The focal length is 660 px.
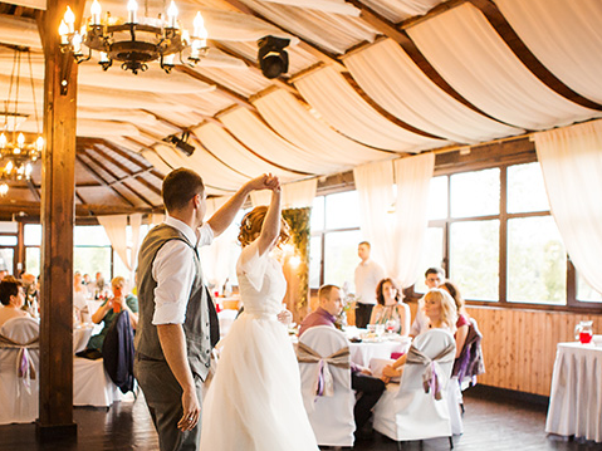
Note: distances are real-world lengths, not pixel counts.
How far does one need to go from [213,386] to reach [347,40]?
5.43m

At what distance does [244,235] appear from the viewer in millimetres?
3788

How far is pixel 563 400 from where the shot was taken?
247 inches

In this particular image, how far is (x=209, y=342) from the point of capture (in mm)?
2983

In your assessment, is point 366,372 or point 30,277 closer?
point 366,372

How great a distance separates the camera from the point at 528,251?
893cm

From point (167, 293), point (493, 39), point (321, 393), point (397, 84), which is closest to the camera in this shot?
point (167, 293)

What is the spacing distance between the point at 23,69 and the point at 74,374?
4.05m

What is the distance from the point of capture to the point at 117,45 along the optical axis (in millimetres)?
3937

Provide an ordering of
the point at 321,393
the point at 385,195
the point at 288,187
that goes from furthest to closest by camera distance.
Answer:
the point at 288,187
the point at 385,195
the point at 321,393

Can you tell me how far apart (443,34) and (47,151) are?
4112 mm

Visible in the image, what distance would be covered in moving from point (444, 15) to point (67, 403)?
17.0 ft

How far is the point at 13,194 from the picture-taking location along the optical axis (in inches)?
714

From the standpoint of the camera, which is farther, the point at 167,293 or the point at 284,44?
the point at 284,44

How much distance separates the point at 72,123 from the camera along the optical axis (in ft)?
20.5

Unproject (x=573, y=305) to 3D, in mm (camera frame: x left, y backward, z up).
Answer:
(-3195, -8149, -963)

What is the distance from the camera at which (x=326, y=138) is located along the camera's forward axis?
33.8 ft

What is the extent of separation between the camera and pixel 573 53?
650 cm

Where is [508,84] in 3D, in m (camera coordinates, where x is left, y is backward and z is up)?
(-2.13, -7.28, 1.45)

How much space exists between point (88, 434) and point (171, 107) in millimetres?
6391

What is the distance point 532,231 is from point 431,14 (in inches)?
134

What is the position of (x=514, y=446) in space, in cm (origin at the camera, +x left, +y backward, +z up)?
(-183, -580, -191)

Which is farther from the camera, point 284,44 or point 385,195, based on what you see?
point 385,195
